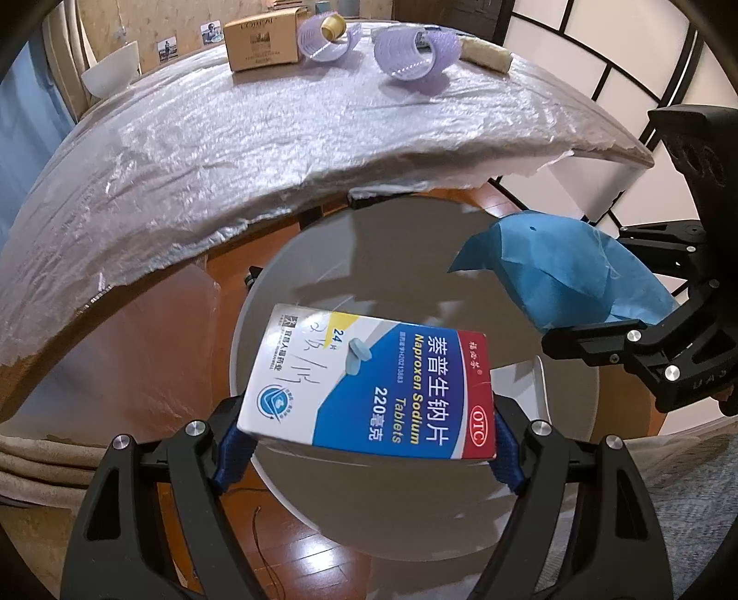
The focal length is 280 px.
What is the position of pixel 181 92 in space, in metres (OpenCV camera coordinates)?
(-0.139, -0.160, 0.136)

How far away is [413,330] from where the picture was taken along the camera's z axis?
0.322ft

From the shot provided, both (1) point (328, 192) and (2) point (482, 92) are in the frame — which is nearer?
(1) point (328, 192)

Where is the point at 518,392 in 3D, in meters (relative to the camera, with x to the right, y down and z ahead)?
(0.077, 0.045, 0.123)

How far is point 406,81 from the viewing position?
0.426ft

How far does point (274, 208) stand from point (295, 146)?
0.030 meters

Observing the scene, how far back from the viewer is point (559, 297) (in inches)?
3.70

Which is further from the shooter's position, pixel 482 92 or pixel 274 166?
pixel 482 92

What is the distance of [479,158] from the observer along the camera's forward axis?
0.105 metres

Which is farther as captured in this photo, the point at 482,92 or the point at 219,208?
the point at 482,92

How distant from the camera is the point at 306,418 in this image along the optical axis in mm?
76

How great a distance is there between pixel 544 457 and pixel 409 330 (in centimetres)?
6.2

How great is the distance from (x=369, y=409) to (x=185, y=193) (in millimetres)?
95

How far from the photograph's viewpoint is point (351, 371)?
3.39 inches

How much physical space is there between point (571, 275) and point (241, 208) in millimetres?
122

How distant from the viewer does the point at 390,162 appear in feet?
0.306

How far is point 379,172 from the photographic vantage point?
0.093 m

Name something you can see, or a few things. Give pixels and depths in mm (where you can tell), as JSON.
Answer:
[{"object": "round grey bin", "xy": [572, 415]}, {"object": "medicine box", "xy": [369, 383], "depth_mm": 84}, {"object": "counter", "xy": [230, 153], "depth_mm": 90}, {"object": "white bowl", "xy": [113, 66]}, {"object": "gold-brown carton", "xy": [262, 41]}]
